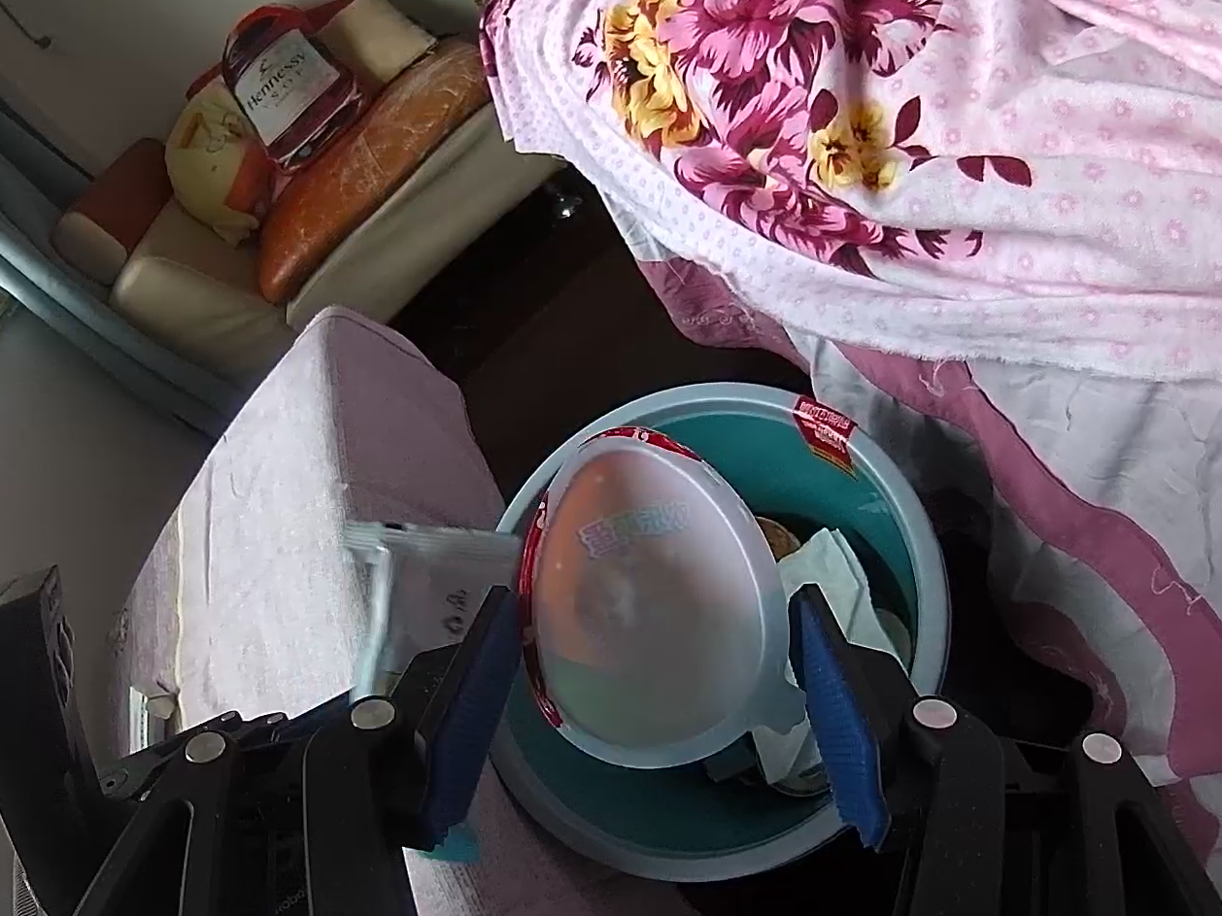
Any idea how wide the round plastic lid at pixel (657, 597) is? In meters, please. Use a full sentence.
The span of the round plastic lid at pixel (657, 597) from edge to edge is 0.051 m.
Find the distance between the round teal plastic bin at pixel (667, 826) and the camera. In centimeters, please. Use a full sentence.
The camera sees the round teal plastic bin at pixel (667, 826) at a depth of 25.4 cm.
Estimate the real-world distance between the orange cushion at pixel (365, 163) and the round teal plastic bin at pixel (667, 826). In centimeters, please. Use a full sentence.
distance from the orange cushion at pixel (365, 163) to the round teal plastic bin at pixel (667, 826) is roughly 115.3 cm
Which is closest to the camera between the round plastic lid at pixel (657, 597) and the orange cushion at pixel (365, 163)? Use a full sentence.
Checking the round plastic lid at pixel (657, 597) against the orange cushion at pixel (365, 163), the one with less depth is the round plastic lid.
